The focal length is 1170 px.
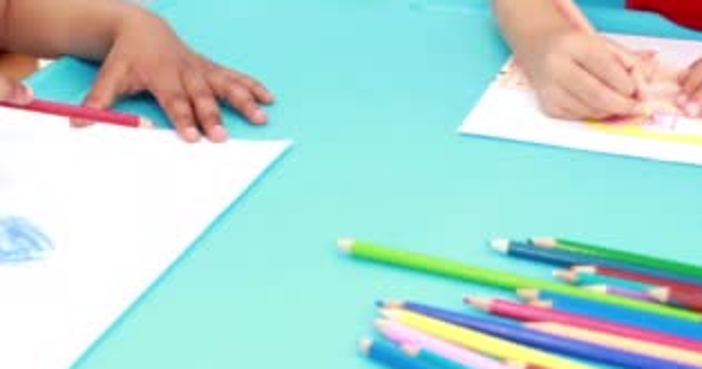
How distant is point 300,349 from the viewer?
48 cm

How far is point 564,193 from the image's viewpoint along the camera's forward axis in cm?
61

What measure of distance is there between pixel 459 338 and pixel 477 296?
0.04 meters

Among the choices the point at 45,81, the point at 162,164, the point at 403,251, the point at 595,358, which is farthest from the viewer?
the point at 45,81

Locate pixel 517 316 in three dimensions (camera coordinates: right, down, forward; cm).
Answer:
(7, 5, 48)

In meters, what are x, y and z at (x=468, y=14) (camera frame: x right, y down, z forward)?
(0.09, -0.13, 0.89)

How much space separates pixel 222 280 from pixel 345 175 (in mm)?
123

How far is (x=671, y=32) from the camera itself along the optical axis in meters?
0.85

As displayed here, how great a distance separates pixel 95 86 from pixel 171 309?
26 cm

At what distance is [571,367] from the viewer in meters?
0.45

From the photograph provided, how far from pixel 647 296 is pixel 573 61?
0.83ft

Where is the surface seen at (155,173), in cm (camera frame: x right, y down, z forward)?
(-10, -1, 64)

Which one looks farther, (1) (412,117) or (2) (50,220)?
(1) (412,117)

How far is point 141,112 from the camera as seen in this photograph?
732mm

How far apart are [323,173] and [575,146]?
148mm

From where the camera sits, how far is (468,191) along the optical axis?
62cm

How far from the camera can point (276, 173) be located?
0.64 m

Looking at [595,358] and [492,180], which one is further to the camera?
[492,180]

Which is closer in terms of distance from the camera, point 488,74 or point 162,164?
point 162,164

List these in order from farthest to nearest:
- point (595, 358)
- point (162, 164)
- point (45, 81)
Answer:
point (45, 81)
point (162, 164)
point (595, 358)

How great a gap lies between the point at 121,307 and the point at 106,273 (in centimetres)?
3

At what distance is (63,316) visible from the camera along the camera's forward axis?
0.51 m

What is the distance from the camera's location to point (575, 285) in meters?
0.51
